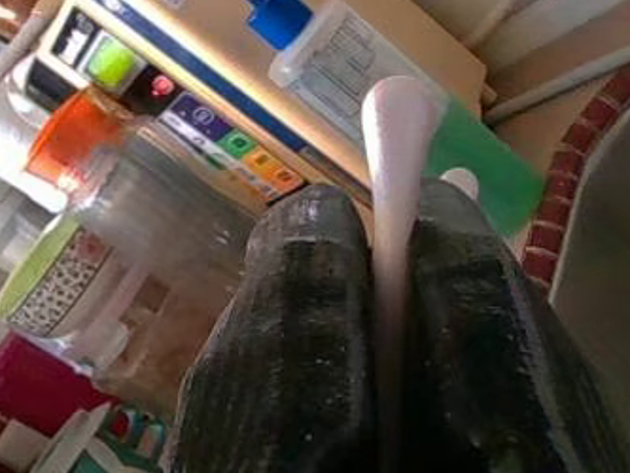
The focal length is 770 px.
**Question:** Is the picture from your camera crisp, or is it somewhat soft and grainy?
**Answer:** It is somewhat soft and grainy.

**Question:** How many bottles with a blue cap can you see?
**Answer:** I can see one bottle with a blue cap.

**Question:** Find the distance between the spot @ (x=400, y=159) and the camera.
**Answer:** 81 mm.

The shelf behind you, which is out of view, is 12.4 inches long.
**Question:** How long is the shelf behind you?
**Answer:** 12.4 inches

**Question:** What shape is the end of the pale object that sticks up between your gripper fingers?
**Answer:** Rounded and bulb-like

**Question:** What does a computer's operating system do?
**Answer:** It manages the computer's hardware and lets other programs run on it.

